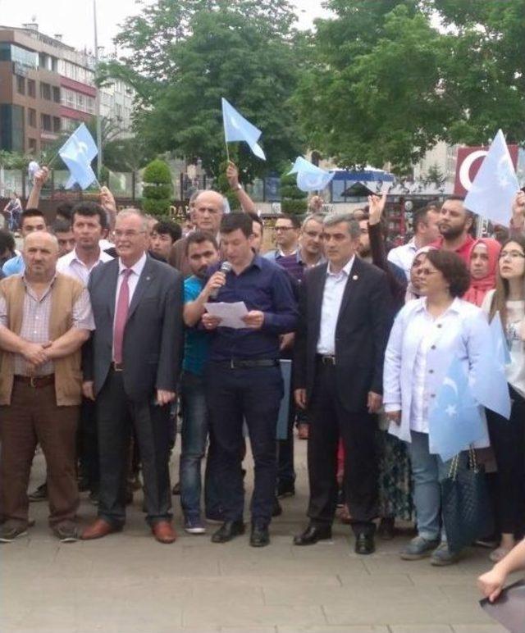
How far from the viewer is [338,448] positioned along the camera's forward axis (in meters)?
7.40

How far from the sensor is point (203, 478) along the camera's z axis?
885cm

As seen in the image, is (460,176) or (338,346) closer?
(338,346)

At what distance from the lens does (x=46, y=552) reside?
277 inches

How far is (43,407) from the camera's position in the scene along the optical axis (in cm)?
731

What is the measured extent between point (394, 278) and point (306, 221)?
147 cm

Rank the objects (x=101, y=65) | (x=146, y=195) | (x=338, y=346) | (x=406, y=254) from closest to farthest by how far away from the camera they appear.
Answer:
(x=338, y=346) → (x=406, y=254) → (x=146, y=195) → (x=101, y=65)

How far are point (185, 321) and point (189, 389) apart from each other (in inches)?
20.6

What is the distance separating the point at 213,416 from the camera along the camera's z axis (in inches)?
289

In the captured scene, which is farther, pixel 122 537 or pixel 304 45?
pixel 304 45

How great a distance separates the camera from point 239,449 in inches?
291

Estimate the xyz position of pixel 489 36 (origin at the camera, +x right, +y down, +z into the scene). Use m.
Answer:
(6.66, -8.23, 33.28)

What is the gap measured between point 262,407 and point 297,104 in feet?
109

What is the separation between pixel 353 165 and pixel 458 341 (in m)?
32.9

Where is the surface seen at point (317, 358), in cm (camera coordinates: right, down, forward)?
(35, 27, 720)

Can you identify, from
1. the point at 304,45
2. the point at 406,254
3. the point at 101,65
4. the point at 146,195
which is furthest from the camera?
the point at 101,65

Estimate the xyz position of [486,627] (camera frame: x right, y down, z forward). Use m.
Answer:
(1.11, 1.55, 5.63)

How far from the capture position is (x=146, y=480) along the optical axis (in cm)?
739

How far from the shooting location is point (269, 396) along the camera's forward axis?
7.20 m

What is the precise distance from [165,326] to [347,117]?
103ft

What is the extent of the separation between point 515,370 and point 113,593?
264 cm

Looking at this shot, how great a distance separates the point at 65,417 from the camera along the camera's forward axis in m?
7.36

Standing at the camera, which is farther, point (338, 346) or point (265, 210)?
point (265, 210)
